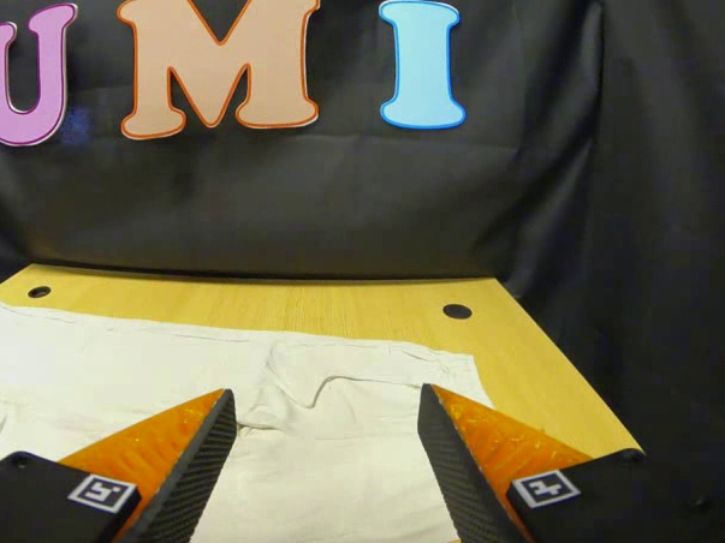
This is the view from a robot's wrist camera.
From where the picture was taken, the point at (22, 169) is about 19 in away.
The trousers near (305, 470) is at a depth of 13 in.
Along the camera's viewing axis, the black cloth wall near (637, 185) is 24 in out.
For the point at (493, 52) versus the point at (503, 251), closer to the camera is the point at (493, 52).
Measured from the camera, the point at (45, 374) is 15 in away.
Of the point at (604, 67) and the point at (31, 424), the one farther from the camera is the point at (604, 67).
